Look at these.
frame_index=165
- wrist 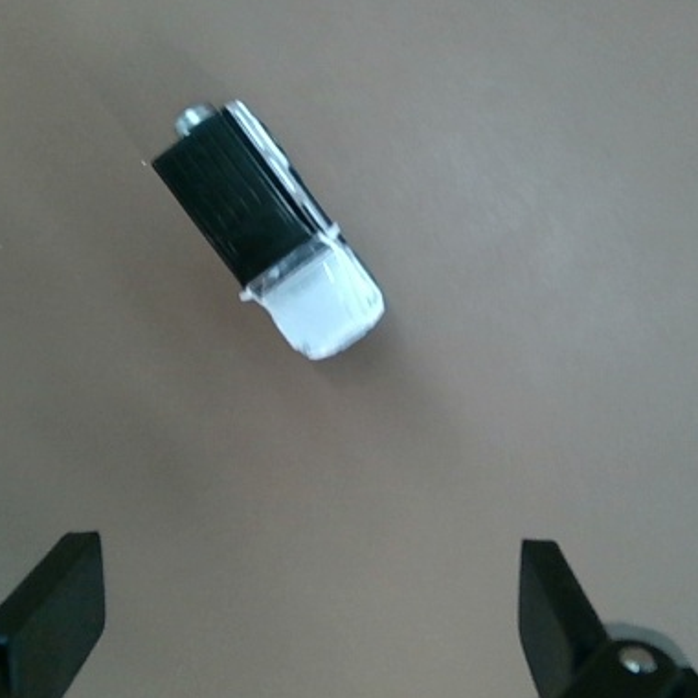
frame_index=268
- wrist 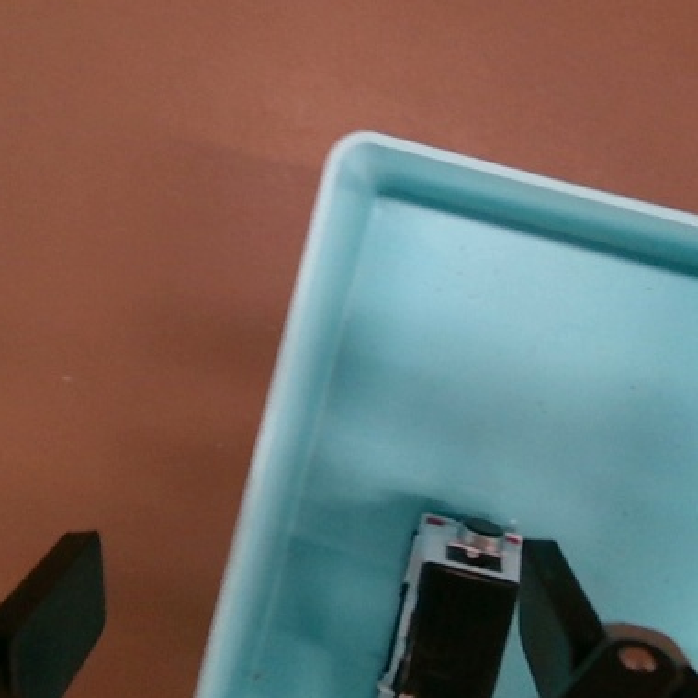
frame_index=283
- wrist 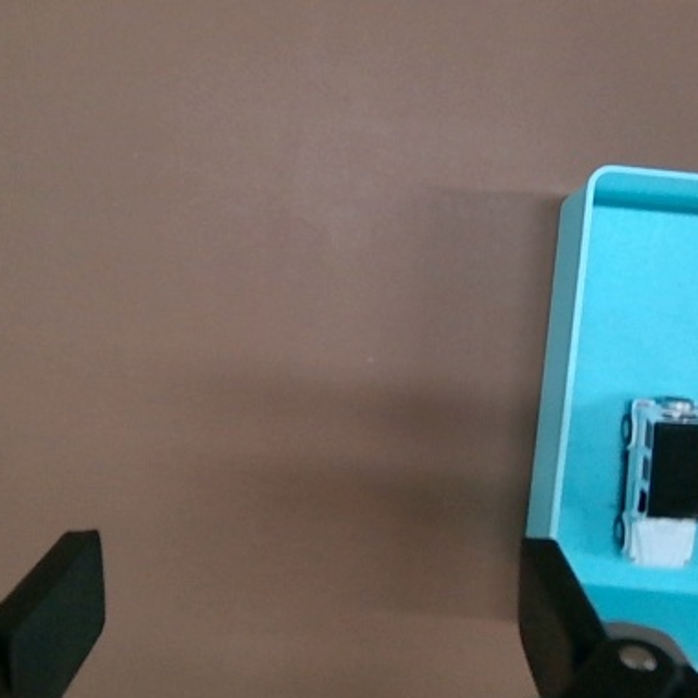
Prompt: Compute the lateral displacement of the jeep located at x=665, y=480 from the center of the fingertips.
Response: 22.5 cm right

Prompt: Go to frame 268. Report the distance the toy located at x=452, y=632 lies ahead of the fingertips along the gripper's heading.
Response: About 13.6 cm

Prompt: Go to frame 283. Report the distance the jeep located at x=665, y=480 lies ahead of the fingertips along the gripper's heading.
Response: About 32.1 cm

